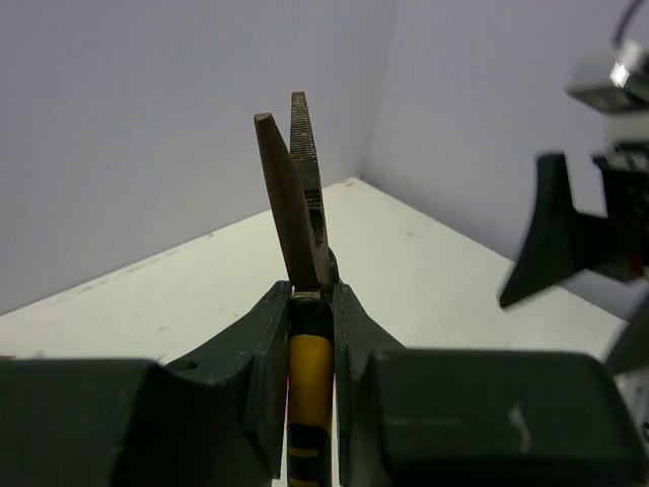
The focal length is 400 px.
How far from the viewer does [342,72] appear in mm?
837

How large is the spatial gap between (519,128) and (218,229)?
62.9 cm

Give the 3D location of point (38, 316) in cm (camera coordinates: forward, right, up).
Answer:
(56.2, -41.6, -9.7)

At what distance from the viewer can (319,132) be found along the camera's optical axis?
0.87 metres

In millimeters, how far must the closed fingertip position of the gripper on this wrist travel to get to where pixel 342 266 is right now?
595

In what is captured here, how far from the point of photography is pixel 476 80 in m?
0.80

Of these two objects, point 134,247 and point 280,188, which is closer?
point 280,188

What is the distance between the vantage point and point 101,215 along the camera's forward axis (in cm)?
59.8

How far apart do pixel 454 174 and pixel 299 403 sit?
0.87 meters

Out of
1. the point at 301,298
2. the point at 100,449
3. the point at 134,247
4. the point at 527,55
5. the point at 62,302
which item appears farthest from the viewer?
the point at 527,55

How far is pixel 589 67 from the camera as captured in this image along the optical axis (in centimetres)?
23.8

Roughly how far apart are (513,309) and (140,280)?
0.65 meters

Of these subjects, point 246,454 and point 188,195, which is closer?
point 246,454

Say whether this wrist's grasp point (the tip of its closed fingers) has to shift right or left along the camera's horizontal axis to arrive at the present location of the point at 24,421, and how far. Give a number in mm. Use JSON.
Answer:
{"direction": "left", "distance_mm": 18}

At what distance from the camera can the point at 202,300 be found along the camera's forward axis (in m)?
0.63

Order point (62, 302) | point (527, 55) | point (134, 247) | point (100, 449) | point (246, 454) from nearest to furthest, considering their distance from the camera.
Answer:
point (100, 449) → point (246, 454) → point (62, 302) → point (134, 247) → point (527, 55)

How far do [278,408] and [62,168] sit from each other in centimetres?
57.1

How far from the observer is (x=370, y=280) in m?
0.72

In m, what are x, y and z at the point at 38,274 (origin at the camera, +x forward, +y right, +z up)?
(0.569, -0.421, -0.037)

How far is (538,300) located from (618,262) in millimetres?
505

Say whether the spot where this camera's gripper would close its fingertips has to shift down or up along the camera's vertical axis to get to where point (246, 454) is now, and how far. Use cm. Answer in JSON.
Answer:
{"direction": "down", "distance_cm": 1.9}

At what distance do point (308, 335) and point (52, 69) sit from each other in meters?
0.53

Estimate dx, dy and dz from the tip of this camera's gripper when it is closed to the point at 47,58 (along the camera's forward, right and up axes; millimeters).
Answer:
(310, -323, 240)

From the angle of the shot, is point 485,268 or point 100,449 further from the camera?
point 485,268

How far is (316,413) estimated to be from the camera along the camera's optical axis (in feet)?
0.37

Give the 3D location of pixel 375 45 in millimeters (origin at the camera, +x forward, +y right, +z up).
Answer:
(874, 107, 452)

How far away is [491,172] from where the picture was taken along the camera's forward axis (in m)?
0.84
